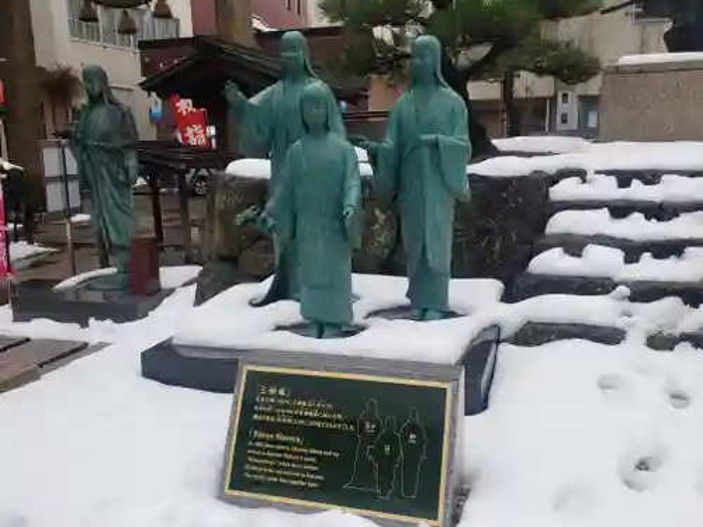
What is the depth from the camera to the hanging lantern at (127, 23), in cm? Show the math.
Opposite edges: (126, 9), (126, 35)
Actual size across the line of sight ~ 32.6 cm
Size in the image = 35 - 9 = 26 px
Focal length ~ 760 px
Depth = focal length * actual size / size in the image = 760 * 32.6 / 26 = 952.9 cm
